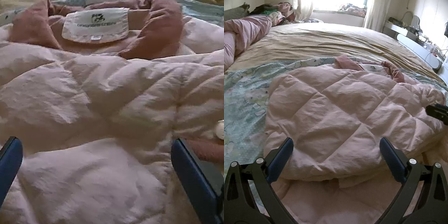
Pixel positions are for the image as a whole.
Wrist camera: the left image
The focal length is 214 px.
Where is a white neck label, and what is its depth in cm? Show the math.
Pixel: (94, 25)
Opposite edges: (62, 29), (128, 24)
Size in the image = sqrt((128 - 62)^2 + (29 - 24)^2) = 66 px
Physical size ≈ 8.9 cm
Depth = focal length * physical size / size in the image = 214 * 8.9 / 66 = 28.9 cm
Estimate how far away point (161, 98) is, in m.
0.14
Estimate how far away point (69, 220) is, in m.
0.10
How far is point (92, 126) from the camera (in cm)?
13.6
